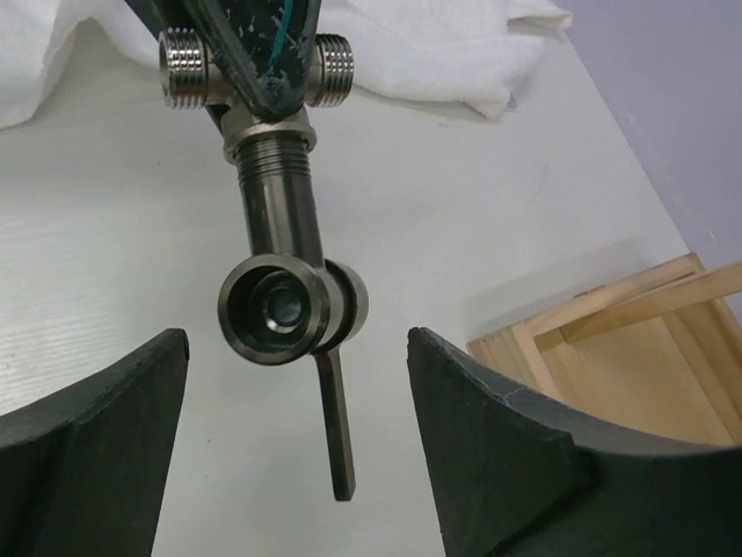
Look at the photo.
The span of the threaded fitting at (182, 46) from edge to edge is 12 millimetres.
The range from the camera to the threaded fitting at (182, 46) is 126 millimetres.
